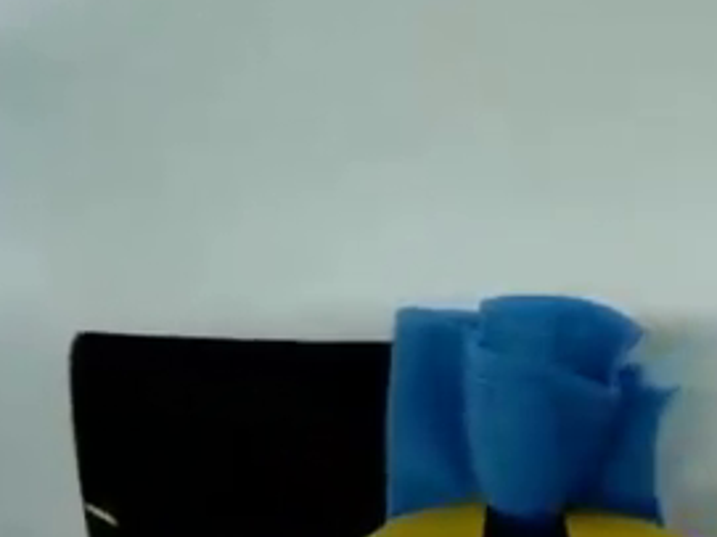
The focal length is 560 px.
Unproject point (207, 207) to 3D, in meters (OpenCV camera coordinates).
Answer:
(-0.056, -0.021, 0.198)

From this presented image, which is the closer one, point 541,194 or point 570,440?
point 570,440

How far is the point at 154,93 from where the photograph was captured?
226mm

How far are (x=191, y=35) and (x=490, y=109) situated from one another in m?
0.14

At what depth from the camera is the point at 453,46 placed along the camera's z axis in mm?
155

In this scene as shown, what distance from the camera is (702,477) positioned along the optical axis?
0.11 m

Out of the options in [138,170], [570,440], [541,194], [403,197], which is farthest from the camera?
[138,170]

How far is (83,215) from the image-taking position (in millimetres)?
246

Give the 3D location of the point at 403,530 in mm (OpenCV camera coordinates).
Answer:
(6, 48, 95)

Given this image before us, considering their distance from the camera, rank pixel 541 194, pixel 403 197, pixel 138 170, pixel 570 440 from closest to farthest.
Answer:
1. pixel 570 440
2. pixel 541 194
3. pixel 403 197
4. pixel 138 170

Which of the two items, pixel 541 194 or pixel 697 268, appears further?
pixel 541 194

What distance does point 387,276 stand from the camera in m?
0.16

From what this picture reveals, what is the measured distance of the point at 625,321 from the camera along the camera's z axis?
0.10 metres

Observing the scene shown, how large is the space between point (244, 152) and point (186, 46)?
70 mm

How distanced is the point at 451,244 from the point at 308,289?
0.158ft

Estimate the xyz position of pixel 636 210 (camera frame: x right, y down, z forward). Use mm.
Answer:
(68, -14, 124)

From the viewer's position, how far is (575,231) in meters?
0.13

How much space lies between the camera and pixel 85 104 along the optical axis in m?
0.26

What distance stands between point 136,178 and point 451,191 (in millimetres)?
144

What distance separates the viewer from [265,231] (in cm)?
18.3

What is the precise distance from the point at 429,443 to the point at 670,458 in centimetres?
6.0

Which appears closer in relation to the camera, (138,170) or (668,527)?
(668,527)

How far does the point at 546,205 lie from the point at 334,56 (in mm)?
88
